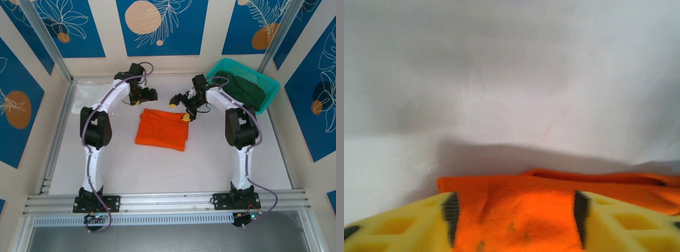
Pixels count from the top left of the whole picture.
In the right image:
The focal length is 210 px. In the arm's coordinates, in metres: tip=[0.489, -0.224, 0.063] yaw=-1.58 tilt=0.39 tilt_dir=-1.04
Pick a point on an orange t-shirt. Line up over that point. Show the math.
Orange t-shirt: at (517, 221)
Going straight down, the gripper lands at: (492, 163)
Offset right in the picture ≈ 0.008 m
Offset up in the picture ≈ -0.029 m
Picture right, in the arm's axes = (cos(yaw), sin(yaw)) = (cos(-1.58), sin(-1.58)) = (-0.009, -1.000)
Picture up, in the arm's axes = (-sin(yaw), cos(yaw)) = (1.000, -0.009)
Move = offset right × picture right + offset up × picture up = 0.008 × (-0.009, -1.000) + (-0.029) × (1.000, -0.009) = (-0.029, -0.008) m
Target = tip + move = (0.489, -0.224) + (-0.029, -0.008) = (0.460, -0.232) m
Length of the move = √((-0.029)² + (-0.008)²) = 0.030 m
Already lined up (within 0.02 m)? 0.030 ≥ 0.02, so no
